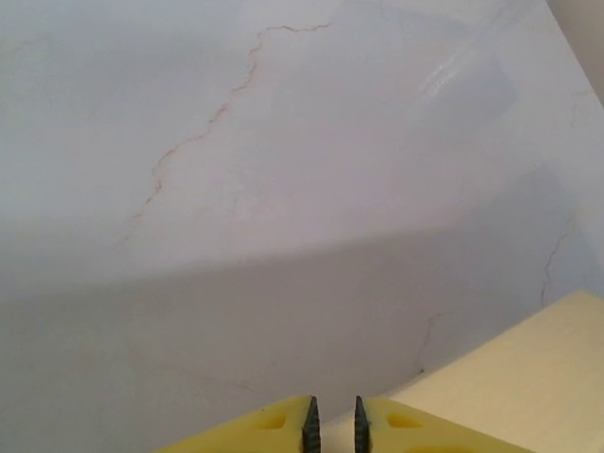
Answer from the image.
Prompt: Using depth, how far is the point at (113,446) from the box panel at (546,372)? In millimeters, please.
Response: 147 millimetres

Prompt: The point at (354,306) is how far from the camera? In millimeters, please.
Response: 247 millimetres

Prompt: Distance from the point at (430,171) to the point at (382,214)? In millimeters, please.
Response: 67 millimetres

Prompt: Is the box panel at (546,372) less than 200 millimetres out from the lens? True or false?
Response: True

